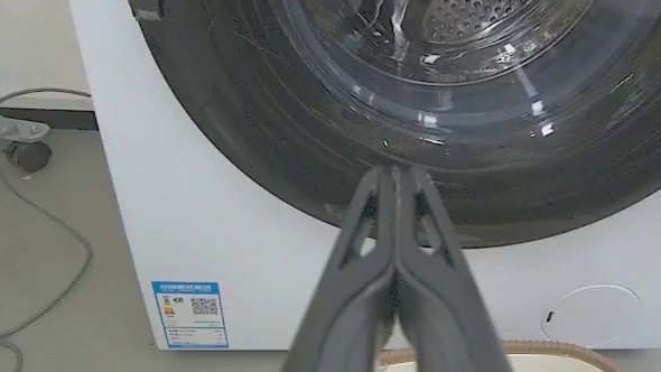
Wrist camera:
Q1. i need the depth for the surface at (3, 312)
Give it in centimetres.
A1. The range from the camera to the surface at (3, 312) is 77.9cm.

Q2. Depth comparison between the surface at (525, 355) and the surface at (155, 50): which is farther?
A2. Comparing how far the surface at (525, 355) and the surface at (155, 50) are from the camera, the farther is the surface at (525, 355).

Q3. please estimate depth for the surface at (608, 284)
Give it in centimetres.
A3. The picture puts the surface at (608, 284) at a depth of 58.2cm.

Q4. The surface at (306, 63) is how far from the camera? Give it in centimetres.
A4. The z-distance from the camera to the surface at (306, 63) is 46.1cm.

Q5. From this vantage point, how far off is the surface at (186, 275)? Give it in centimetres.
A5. From where the picture was taken, the surface at (186, 275) is about 60.2cm away.

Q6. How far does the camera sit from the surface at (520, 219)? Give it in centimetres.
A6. The depth of the surface at (520, 219) is 48.4cm.

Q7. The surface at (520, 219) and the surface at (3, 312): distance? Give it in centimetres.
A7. The estimated distance from the surface at (3, 312) to the surface at (520, 219) is 67.4cm.

